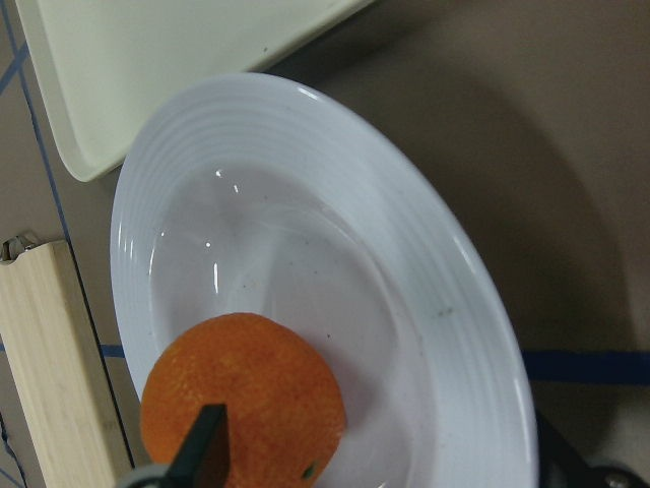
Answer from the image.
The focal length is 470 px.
In this picture, the orange at (242, 361) is left of the gripper or right?
A: left
B: right
A
I'm trying to aim at the plate at (262, 202) — tell me the sideways and up/down shift.
A: 0.038 m right and 0.071 m up
B: 0.038 m left and 0.071 m up
C: 0.038 m left and 0.071 m down
D: 0.038 m right and 0.071 m down
B
How far is the orange at (242, 361) displaced vertically from the end effector's aim, in the end effector frame? Answer in metres.
0.018 m up
